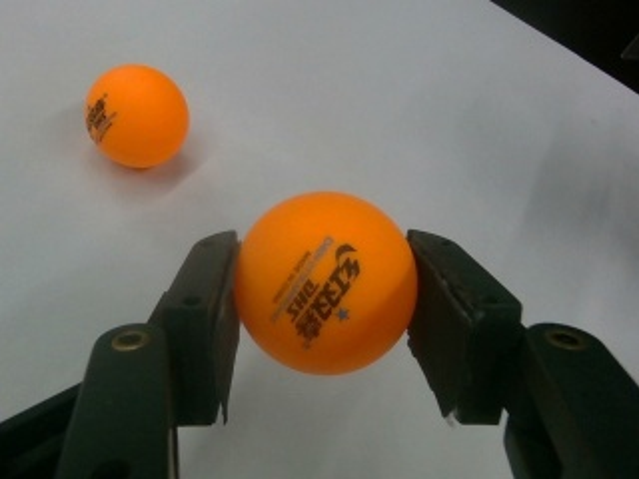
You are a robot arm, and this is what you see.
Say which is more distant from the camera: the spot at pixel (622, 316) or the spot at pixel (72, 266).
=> The spot at pixel (622, 316)
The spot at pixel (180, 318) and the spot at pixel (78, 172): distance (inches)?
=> 5.3 in
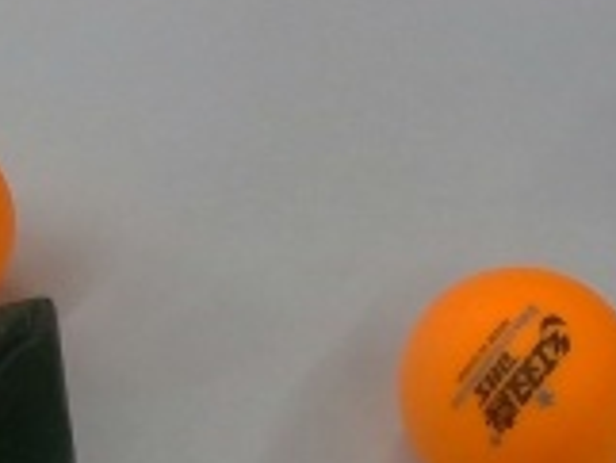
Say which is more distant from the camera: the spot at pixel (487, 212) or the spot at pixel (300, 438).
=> The spot at pixel (487, 212)
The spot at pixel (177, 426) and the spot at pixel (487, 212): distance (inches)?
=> 3.6 in
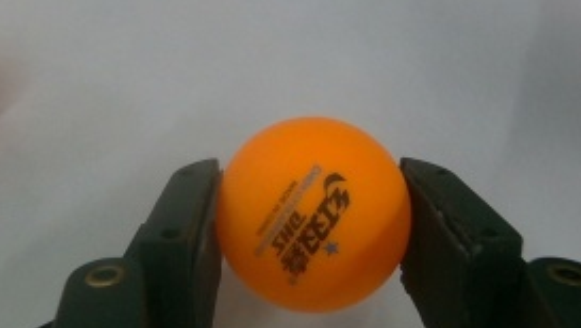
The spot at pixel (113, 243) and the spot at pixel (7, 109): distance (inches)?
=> 2.1 in
